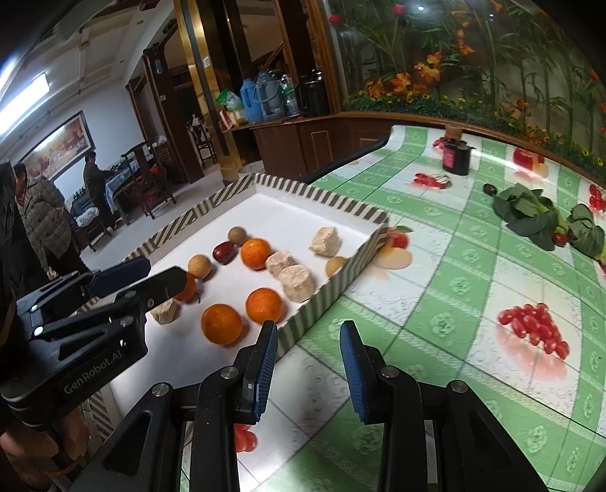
- Give me the range from the camera to the spot at column 118, row 222.
- 278.4 cm
- What's the camera depth reading for the worktop located at column 473, row 287?
- 17.5 cm
- What's the camera's distance to the spot at column 336, row 282?
- 17.9 cm
- Identify the one closer to the camera: the spot at column 441, row 306 or the spot at column 238, row 124.
- the spot at column 441, row 306
- Report the depth value at the spot at column 188, row 381.
- 15.7 cm
- If you stretched a string from the worktop located at column 473, row 287 straight to the spot at column 118, row 222, how long would it be?
- 412.9 cm
